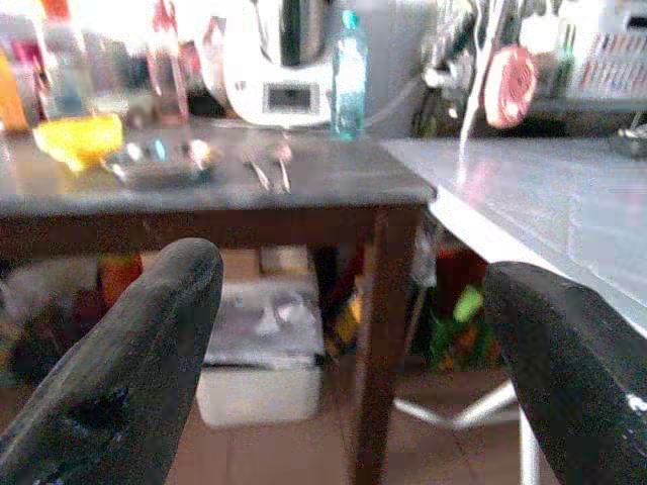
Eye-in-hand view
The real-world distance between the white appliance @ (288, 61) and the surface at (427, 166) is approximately 40.9 centimeters.
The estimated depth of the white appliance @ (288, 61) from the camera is 86.8 centimeters.
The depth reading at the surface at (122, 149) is 60.2 centimeters.
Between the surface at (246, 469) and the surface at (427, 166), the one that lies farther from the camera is the surface at (246, 469).
